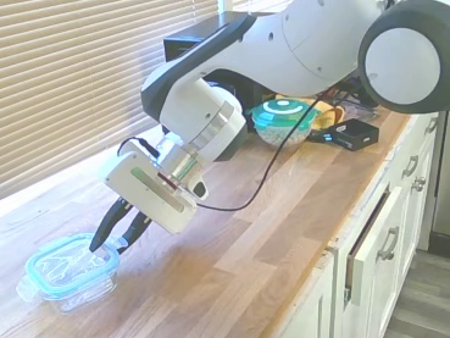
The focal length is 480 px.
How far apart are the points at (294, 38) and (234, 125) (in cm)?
21.6
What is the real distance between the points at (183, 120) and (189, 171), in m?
0.126
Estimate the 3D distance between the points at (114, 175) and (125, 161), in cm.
2.7
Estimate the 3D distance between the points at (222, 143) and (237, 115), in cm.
5.3
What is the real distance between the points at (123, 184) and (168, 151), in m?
0.092
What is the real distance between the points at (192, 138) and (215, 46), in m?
0.166
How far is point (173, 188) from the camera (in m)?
0.834
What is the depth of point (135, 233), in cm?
83.6
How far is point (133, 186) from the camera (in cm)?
79.5
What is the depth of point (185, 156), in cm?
81.3
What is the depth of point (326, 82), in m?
0.583
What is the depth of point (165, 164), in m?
0.806
